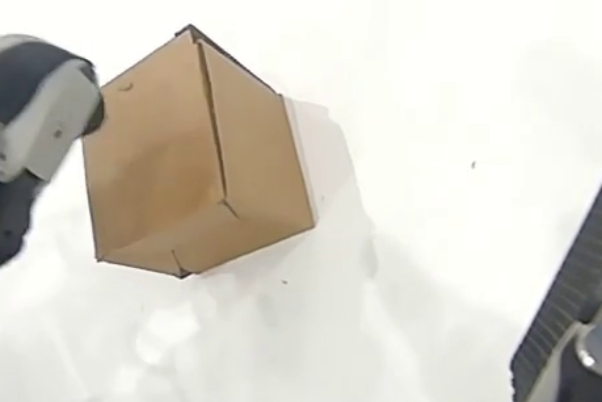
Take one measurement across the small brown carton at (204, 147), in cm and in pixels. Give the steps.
Physical span ≈ 11.1 cm
Edges: (85, 176), (293, 127)
Span in the image = √((293 − 85)² + (176 − 127)²) = 214 px
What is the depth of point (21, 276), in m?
0.436
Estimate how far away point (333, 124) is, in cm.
33.0
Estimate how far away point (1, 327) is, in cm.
43.4
